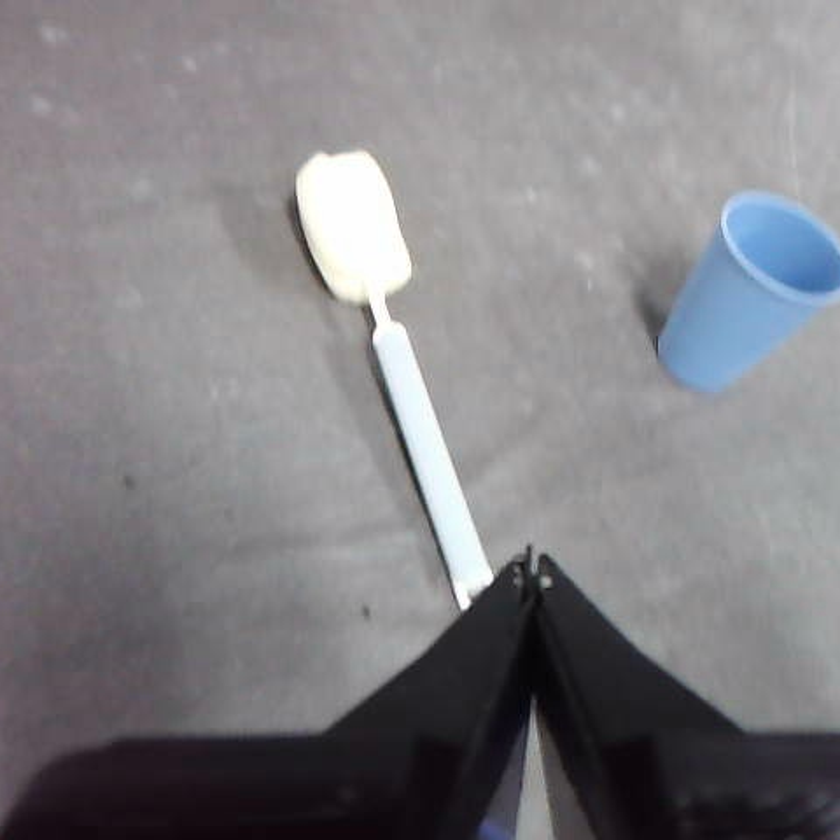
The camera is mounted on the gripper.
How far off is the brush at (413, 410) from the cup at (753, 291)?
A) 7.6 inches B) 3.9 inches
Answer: A) 7.6 inches
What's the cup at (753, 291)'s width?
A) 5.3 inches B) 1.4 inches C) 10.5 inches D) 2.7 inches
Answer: D) 2.7 inches
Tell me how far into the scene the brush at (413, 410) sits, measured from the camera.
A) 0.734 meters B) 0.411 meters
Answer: B) 0.411 meters
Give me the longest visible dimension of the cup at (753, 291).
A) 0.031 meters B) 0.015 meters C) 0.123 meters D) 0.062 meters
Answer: C) 0.123 meters
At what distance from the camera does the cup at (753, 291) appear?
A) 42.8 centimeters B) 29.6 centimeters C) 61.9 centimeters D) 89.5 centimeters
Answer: A) 42.8 centimeters
